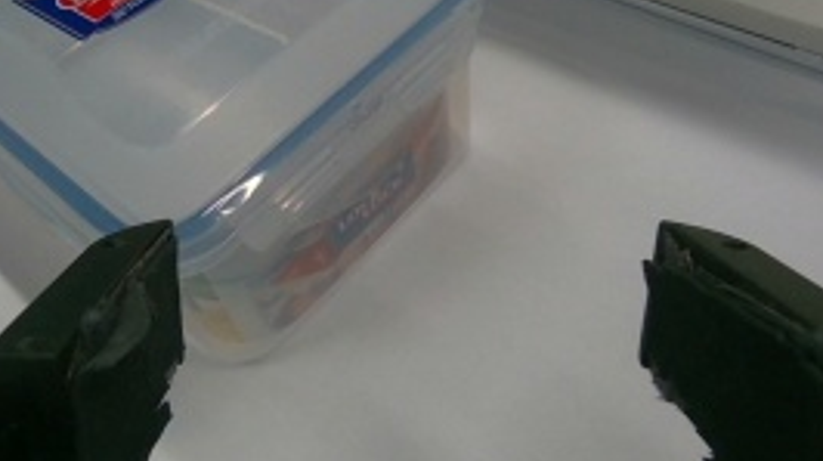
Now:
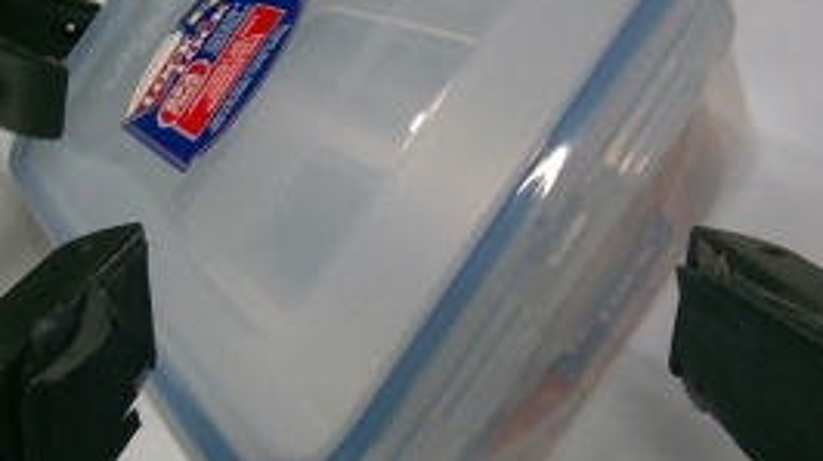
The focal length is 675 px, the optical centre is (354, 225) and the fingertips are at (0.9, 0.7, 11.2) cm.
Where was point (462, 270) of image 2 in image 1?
[306, 120]
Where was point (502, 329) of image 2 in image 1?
[324, 159]
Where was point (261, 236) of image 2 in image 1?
[140, 97]
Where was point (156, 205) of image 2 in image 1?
[46, 61]
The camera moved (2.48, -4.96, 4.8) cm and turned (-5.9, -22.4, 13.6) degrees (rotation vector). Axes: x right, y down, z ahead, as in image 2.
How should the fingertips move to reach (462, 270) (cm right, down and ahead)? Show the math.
In image 1: (306, 120)
Lens distortion: small
Without the rotation = (306, 120) rotated by (5.9, 22.4, -13.6) degrees = (543, 23)
Shift in y = 23 - 270 = -247 px
Pixels from centre = 23 - 225 = -202 px
Depth = (focal length * move down - pixels from centre * move ahead) / shift = (675 * (-4.96) - (-202) * 4.8) / (-247) = (-3348 - (-969.6)) / (-247) = -2378.4 / (-247) = 9.6 cm
Right of the camera = (x - centre x) * depth / focal length = (462 - 354) * 9.6 / 675 = 1.5 cm
Down from the camera = (y - centre y) * depth / focal length = (270 - 225) * 9.6 / 675 = 0.6 cm
From the fingertips = (right, down, depth) - fingertips = (1.5, 0.6, 9.6) - (0.9, 0.7, 11.2) = (0.6, -0.1, -1.6) cm
Between the fingers? yes
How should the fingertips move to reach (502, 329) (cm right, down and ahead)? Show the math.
In image 1: (324, 159)
Lens distortion: small
Without the rotation = (324, 159) rotated by (5.9, 22.4, -13.6) degrees = (572, 58)
Shift in y = 58 - 329 = -271 px
Pixels from centre = 58 - 225 = -167 px
Depth = (focal length * move down - pixels from centre * move ahead) / shift = (675 * (-4.96) - (-167) * 4.8) / (-271) = (-3348 - (-801.6)) / (-271) = -2546.4 / (-271) = 9.4 cm
Right of the camera = (x - centre x) * depth / focal length = (502 - 354) * 9.4 / 675 = 2.1 cm
Down from the camera = (y - centre y) * depth / focal length = (329 - 225) * 9.4 / 675 = 1.4 cm
From the fingertips = (right, down, depth) - fingertips = (2.1, 1.4, 9.4) - (0.9, 0.7, 11.2) = (1.2, 0.7, -1.8) cm
Between the fingers? yes
